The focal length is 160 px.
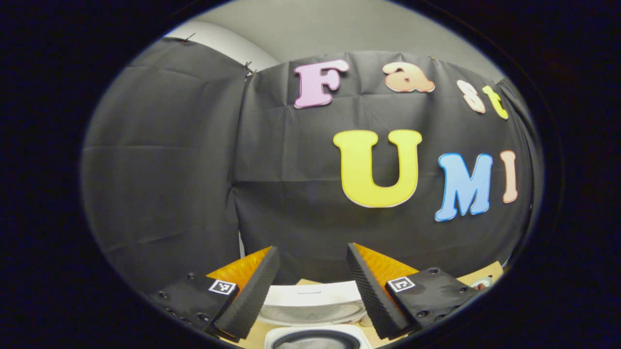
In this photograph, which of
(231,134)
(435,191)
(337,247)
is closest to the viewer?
(435,191)

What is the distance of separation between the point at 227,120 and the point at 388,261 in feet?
2.911

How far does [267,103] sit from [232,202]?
2.058 ft

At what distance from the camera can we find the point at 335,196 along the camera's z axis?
2.018 feet

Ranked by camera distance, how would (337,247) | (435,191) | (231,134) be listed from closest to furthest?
(435,191)
(337,247)
(231,134)

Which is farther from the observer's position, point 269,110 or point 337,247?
point 269,110

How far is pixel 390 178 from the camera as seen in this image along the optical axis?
55.7 centimetres

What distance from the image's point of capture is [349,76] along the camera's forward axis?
610 millimetres

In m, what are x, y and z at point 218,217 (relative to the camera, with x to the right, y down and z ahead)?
(-0.441, 0.220, 0.619)

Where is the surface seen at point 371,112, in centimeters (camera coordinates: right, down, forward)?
(25.9, -31.6, 57.5)

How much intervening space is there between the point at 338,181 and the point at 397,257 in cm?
48.4

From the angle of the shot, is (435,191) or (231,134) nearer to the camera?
(435,191)

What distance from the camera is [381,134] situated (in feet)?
1.852

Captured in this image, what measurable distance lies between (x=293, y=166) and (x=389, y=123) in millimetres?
470

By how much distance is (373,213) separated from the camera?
1.868 ft

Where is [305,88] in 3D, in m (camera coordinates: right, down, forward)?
(-0.025, -0.518, 0.676)

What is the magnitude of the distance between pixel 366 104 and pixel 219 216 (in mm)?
893

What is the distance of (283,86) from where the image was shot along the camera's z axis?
2.330 feet

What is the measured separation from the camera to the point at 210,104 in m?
0.584

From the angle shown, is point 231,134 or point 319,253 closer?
point 319,253

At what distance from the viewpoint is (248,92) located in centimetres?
76.5

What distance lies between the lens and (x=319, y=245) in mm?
628

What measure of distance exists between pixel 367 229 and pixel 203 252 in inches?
29.28
